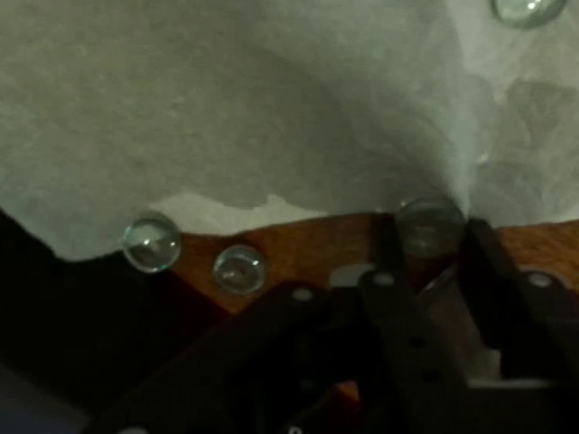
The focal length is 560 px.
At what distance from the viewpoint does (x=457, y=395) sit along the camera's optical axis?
0.08 metres

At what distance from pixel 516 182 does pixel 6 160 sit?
0.486ft

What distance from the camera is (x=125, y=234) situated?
0.18 meters

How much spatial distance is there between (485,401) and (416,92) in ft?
0.29

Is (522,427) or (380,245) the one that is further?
(380,245)

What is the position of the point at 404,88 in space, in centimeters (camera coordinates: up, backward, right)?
(3.5, -14.9, 3.1)

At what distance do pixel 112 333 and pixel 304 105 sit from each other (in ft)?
0.28

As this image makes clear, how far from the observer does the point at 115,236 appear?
0.582 ft

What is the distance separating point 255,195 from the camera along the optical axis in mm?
172

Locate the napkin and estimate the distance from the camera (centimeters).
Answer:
(260, 81), 15.6 centimeters

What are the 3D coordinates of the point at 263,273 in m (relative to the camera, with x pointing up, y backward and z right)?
(-0.019, -0.192, -0.009)

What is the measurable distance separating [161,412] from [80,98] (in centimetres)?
10.3

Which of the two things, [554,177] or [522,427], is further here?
[554,177]

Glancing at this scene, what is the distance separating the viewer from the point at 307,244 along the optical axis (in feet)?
0.61

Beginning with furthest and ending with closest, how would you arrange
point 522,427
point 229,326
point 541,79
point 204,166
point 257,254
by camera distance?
point 257,254
point 204,166
point 541,79
point 229,326
point 522,427

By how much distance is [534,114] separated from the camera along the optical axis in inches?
5.96

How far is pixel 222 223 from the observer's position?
17.7 centimetres

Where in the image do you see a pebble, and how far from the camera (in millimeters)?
(430, 216), 165 millimeters

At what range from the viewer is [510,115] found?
153mm
